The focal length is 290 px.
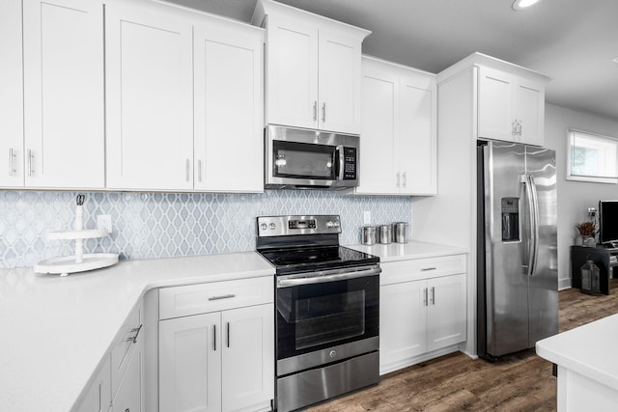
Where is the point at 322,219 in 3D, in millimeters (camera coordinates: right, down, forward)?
(112, 116, 2516)

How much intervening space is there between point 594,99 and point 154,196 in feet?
18.2

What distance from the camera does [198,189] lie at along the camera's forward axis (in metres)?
1.88

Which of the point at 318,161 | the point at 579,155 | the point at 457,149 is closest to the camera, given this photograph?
the point at 318,161

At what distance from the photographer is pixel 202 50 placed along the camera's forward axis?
186cm

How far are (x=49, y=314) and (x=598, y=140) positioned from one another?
22.4 feet

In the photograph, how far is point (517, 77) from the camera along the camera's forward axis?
2.66 metres

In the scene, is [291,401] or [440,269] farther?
[440,269]

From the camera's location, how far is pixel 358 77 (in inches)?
89.4

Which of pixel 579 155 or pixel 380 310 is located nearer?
pixel 380 310

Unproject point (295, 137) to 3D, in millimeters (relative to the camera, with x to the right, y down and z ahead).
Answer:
(-92, -483, 2066)

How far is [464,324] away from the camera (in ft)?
8.26

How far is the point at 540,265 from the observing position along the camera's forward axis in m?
2.53

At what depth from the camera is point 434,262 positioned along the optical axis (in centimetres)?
238

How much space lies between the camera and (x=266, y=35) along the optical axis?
6.60 ft

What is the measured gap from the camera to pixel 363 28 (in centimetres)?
240

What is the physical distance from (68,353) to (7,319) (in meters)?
0.45

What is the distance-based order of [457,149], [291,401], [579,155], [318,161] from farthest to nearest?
[579,155], [457,149], [318,161], [291,401]

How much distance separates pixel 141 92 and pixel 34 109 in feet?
1.69

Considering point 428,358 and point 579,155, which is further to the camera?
point 579,155

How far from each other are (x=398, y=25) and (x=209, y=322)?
255cm

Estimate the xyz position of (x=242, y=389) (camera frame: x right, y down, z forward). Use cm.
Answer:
(-39, 107, 171)

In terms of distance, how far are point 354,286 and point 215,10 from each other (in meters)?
2.22
